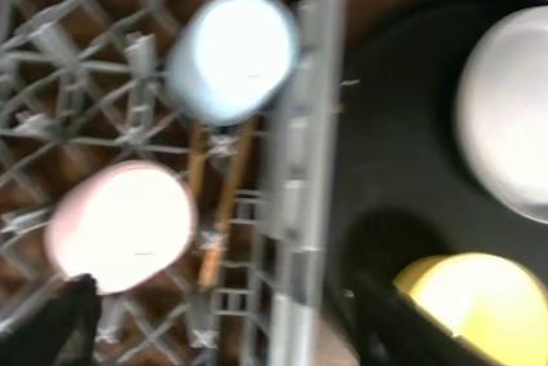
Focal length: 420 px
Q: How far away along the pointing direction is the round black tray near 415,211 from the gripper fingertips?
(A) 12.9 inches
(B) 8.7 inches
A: (B) 8.7 inches
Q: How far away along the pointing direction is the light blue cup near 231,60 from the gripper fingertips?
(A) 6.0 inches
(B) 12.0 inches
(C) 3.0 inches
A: (A) 6.0 inches
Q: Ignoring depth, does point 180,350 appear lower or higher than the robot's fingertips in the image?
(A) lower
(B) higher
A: (A) lower
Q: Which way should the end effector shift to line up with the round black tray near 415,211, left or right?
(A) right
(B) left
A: (A) right
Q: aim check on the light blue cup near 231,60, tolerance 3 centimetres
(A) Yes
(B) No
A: (A) Yes
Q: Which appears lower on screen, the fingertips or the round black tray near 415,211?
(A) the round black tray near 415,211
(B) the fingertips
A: (B) the fingertips
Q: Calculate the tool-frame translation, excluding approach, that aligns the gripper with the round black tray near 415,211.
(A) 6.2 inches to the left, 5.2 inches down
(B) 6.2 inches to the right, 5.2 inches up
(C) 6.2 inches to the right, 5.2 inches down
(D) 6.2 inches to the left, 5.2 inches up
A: (C) 6.2 inches to the right, 5.2 inches down
